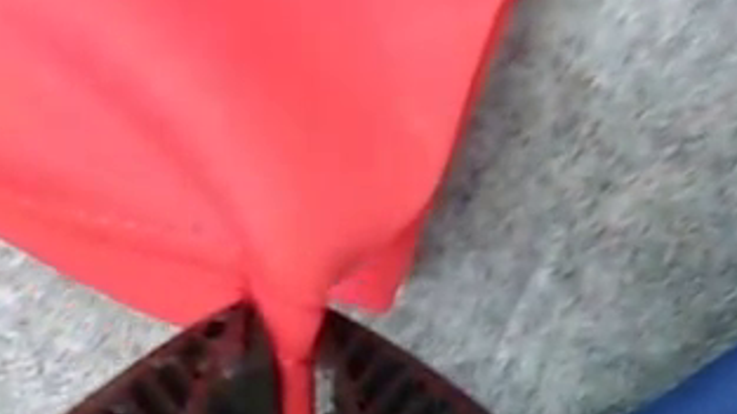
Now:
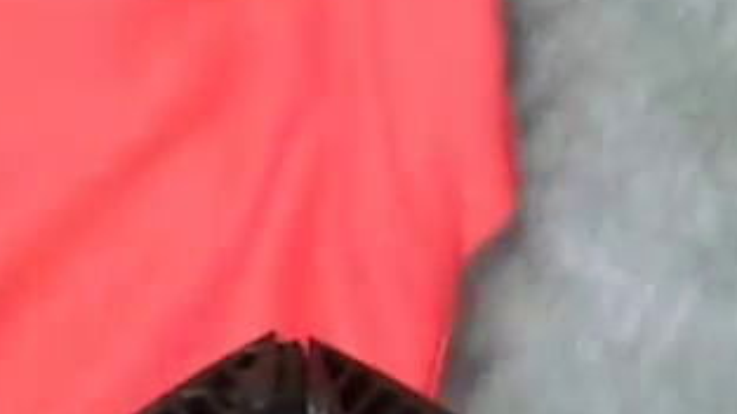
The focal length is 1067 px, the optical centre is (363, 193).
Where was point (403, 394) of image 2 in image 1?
on the gripper
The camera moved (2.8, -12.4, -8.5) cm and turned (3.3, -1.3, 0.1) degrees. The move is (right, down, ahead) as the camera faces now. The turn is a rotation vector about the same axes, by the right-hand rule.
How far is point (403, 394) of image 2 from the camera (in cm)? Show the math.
Match in image 1: it moves with the camera, so can't triangulate
Depth by eye ≈ 11.6 cm
